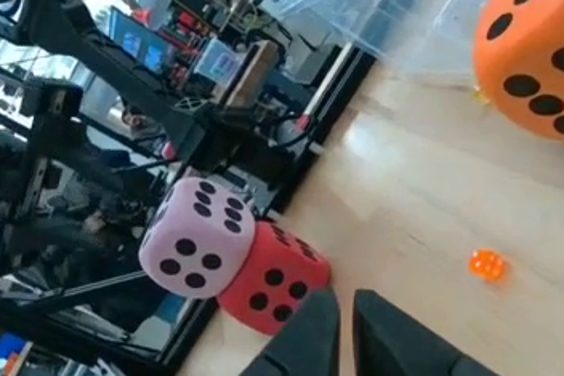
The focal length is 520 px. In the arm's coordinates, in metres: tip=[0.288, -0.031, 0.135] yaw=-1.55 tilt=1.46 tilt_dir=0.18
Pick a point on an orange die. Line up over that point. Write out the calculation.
Orange die: at (486, 264)
Where the gripper would land: below the image
Gap right in the image: about -0.033 m
Gap up in the image: about 0.158 m
Image right, in the arm's axes = (cos(yaw), sin(yaw)) = (cos(-1.55), sin(-1.55)) = (0.021, -1.000)
Image up, in the arm's axes = (-sin(yaw), cos(yaw)) = (1.000, 0.021)
Move = gap right * image right + gap up * image up = -0.033 * (0.021, -1.000) + 0.158 * (1.000, 0.021) = (0.157, 0.036) m
Goal = tip + move = (0.288, -0.031) + (0.157, 0.036) = (0.445, 0.005) m
Distance to move = sqrt(0.157^2 + 0.036^2) = 0.161 m
Lined up to begin with (within 0.02 m)? 0.161 >= 0.02, so no
